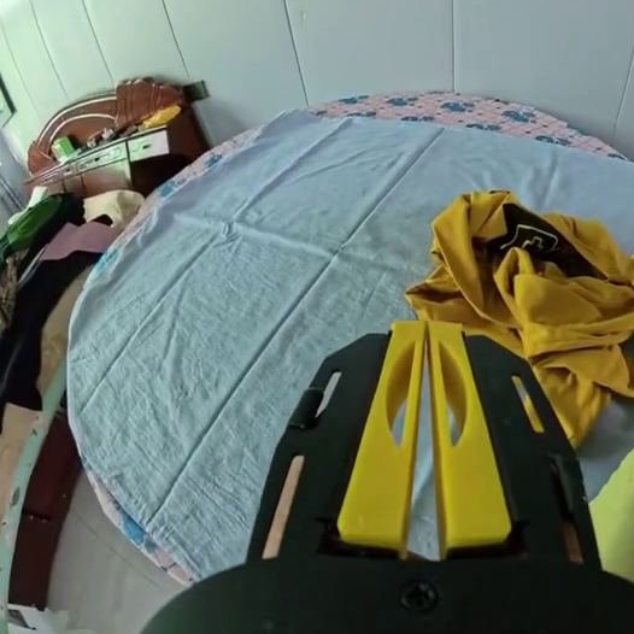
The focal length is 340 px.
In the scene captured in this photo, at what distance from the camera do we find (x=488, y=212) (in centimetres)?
45.9

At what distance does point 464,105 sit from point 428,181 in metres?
0.538

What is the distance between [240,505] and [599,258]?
0.650 meters

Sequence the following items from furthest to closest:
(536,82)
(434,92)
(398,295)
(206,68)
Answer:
(206,68)
(434,92)
(536,82)
(398,295)

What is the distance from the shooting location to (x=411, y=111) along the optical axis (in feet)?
3.288

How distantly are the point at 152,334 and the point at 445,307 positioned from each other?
562mm

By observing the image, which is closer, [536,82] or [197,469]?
[197,469]

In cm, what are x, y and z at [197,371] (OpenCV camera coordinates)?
(-20.8, 9.0, 57.7)

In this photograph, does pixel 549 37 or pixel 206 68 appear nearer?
pixel 549 37

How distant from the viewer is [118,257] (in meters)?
0.883

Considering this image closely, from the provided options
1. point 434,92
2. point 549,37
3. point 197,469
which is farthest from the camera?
point 434,92

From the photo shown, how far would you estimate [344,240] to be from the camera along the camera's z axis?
662mm

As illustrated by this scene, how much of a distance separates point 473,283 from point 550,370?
16.4cm

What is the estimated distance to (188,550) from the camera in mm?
397

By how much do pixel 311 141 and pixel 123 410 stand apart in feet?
2.876

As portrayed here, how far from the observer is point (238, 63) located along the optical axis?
1.334 m

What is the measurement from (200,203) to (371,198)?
1.660 feet

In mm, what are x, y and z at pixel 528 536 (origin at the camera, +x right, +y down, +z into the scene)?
(38, 44, 49)

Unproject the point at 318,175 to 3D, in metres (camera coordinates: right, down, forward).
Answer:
(-0.009, -0.362, 0.850)

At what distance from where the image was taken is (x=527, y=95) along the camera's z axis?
92.6 cm

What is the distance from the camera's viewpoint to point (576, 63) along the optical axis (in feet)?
2.393

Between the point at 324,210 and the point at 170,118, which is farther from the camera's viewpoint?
the point at 170,118

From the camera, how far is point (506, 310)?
42.9 cm
